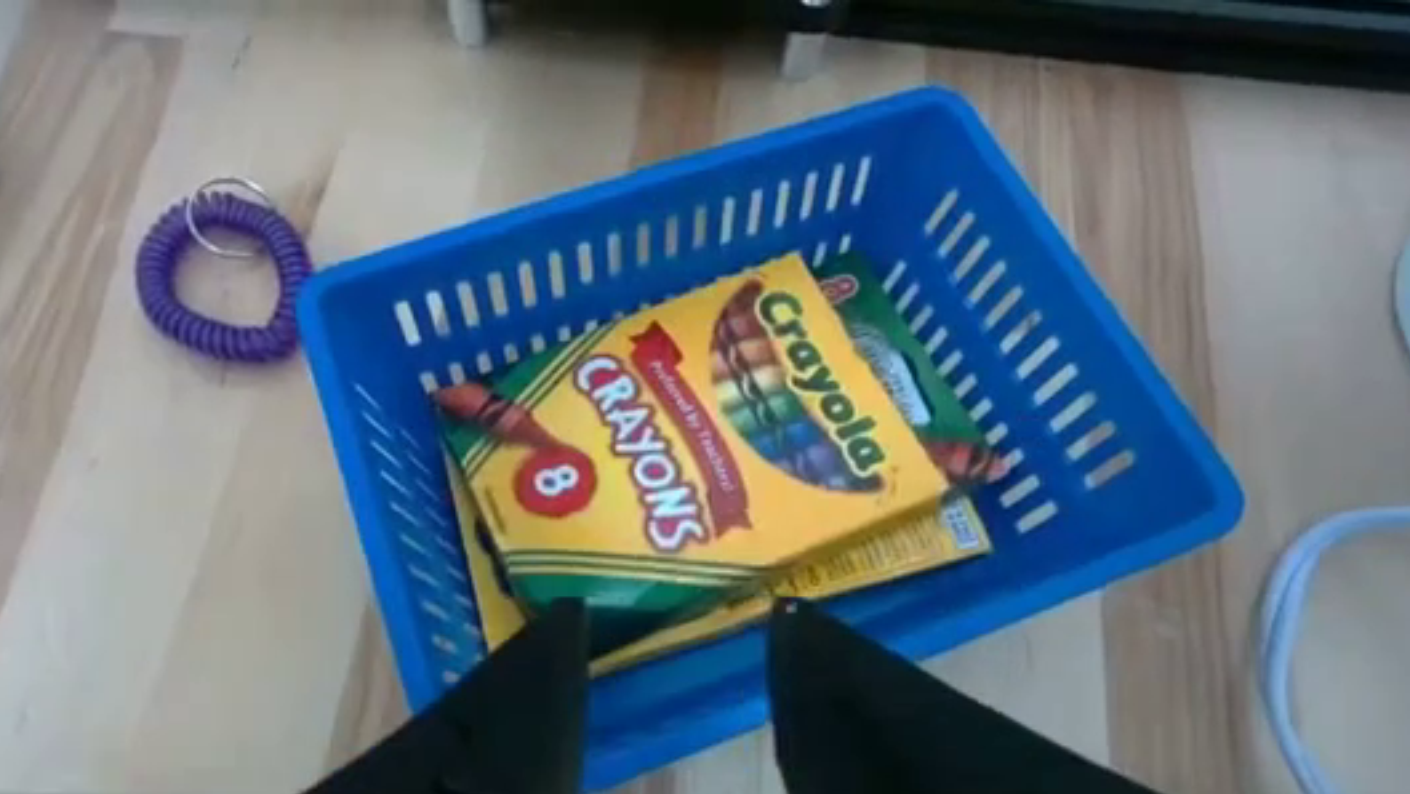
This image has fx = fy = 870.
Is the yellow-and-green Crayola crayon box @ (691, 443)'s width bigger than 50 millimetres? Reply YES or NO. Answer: YES
